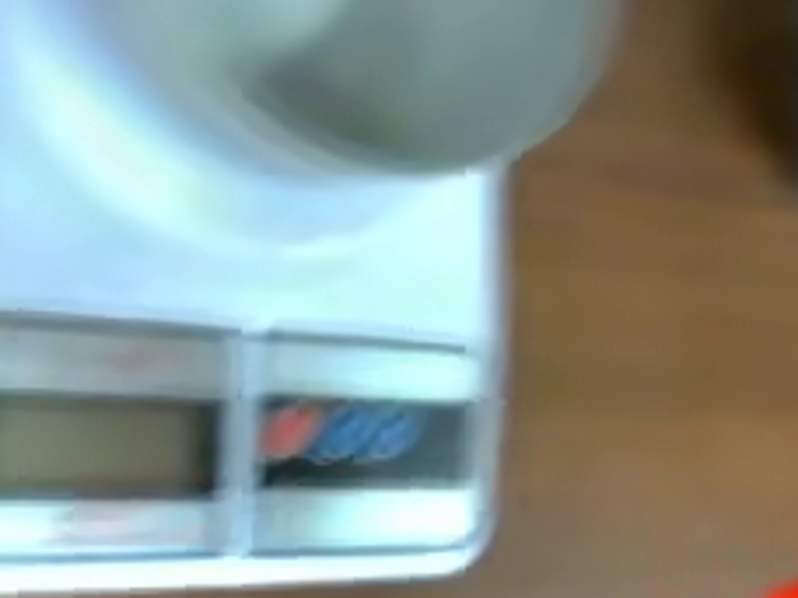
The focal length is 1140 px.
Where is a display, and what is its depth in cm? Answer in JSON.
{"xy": [50, 445], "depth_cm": 25.9}
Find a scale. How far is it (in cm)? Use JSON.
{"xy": [208, 323], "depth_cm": 27.4}
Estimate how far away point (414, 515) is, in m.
0.304
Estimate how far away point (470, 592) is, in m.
0.332
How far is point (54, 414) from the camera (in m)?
0.259
